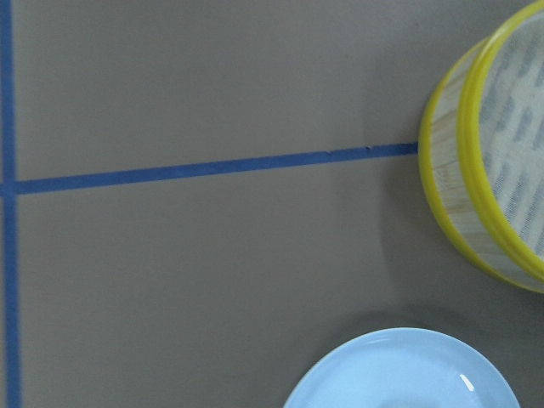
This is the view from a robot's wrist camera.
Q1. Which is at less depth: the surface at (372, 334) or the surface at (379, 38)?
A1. It looks like the surface at (372, 334) is nearer.

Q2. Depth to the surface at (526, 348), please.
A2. 11.7 inches or so.

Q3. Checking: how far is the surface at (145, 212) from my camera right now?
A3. That's 11.0 inches.

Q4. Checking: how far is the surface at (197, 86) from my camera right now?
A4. Approximately 11.5 inches.

